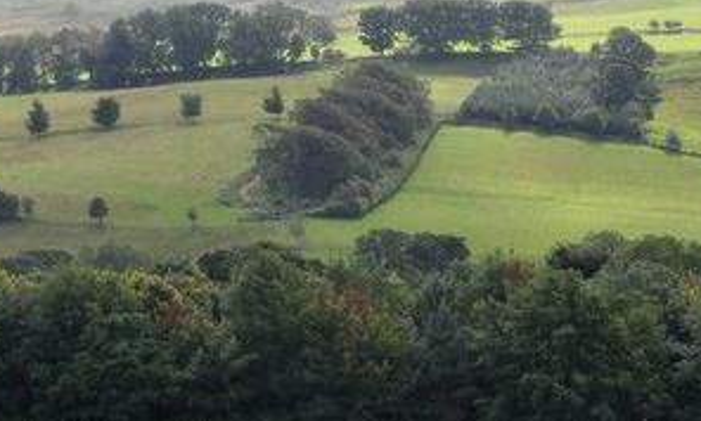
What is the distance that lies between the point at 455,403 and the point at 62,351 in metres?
17.3

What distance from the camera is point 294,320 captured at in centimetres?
7978

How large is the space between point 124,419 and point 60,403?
9.70 feet

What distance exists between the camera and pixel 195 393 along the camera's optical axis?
79136 millimetres

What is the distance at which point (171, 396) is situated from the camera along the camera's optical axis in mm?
77629

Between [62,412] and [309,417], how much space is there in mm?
10644

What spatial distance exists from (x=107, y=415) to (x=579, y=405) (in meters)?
20.3

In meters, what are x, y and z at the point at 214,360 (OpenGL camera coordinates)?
(-5.93, -6.55, -79.22)

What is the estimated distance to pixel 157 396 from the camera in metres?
77.6

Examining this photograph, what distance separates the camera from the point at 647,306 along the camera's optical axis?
259 ft

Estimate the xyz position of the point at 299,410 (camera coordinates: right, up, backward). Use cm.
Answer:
(-222, -872, -7920)

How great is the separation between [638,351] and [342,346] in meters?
12.9

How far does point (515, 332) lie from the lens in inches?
2979

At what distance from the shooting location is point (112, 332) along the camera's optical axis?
79.6m

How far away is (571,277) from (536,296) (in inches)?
67.9

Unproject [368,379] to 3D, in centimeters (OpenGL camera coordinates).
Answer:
(77, -730, -7849)

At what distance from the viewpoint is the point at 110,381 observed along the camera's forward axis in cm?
7782

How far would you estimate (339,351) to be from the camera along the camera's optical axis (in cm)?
7854
